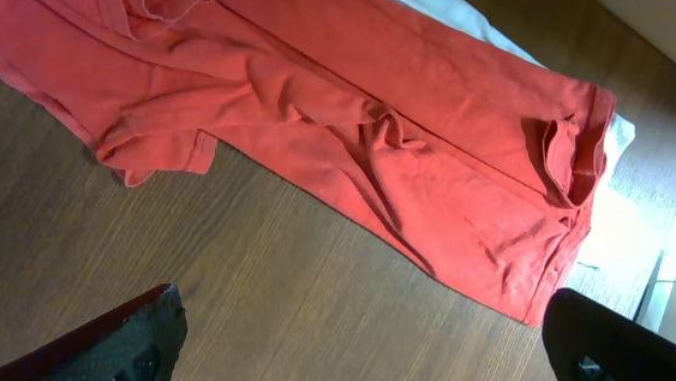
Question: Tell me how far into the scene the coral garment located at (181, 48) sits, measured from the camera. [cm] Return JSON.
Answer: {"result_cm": 27.1}

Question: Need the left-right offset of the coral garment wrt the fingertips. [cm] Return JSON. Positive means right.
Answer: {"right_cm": -12.9}

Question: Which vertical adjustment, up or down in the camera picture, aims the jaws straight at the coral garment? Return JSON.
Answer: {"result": "up"}

